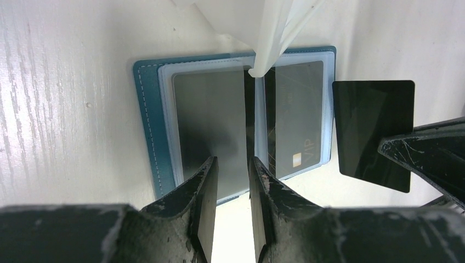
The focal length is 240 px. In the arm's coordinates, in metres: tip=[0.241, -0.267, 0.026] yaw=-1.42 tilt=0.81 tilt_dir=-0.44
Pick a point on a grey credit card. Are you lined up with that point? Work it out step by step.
Grey credit card: pixel (294, 80)
Spot straight below the gripper: (227, 158)
Offset right in the picture ~ 0.054 m
Offset up in the picture ~ 0.048 m
Picture right, in the arm's axes = (cos(yaw), sin(yaw)) = (cos(-1.42), sin(-1.42)) = (0.150, -0.989)
Picture up, in the arm's axes = (-sin(yaw), cos(yaw)) = (0.989, 0.150)
Move = offset right * picture right + offset up * picture up = 0.054 * (0.150, -0.989) + 0.048 * (0.989, 0.150) = (0.056, -0.046) m
Target = tip + move = (0.241, -0.267) + (0.056, -0.046) = (0.297, -0.313) m
Length of the move = sqrt(0.056**2 + (-0.046)**2) = 0.072 m
Lined up (within 0.02 m)? 0.072 >= 0.02, so no
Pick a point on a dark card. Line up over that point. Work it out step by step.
Dark card: pixel (373, 103)
Spot straight below the gripper: (227, 158)
Offset right in the picture ~ 0.096 m
Offset up in the picture ~ 0.033 m
Picture right, in the arm's axes = (cos(yaw), sin(yaw)) = (cos(-1.42), sin(-1.42)) = (0.150, -0.989)
Picture up, in the arm's axes = (-sin(yaw), cos(yaw)) = (0.989, 0.150)
Move = offset right * picture right + offset up * picture up = 0.096 * (0.150, -0.989) + 0.033 * (0.989, 0.150) = (0.047, -0.090) m
Target = tip + move = (0.241, -0.267) + (0.047, -0.090) = (0.288, -0.357) m
Length of the move = sqrt(0.047**2 + (-0.090)**2) = 0.102 m
Lined up already (within 0.02 m)? 0.102 >= 0.02, so no
